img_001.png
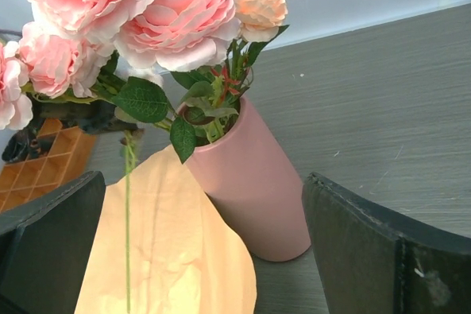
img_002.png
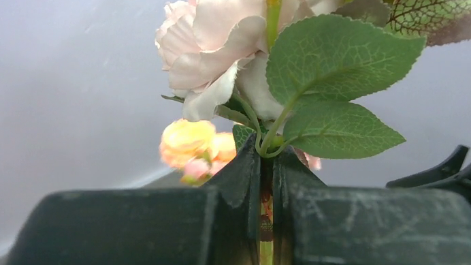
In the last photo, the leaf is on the right.
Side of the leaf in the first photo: left.
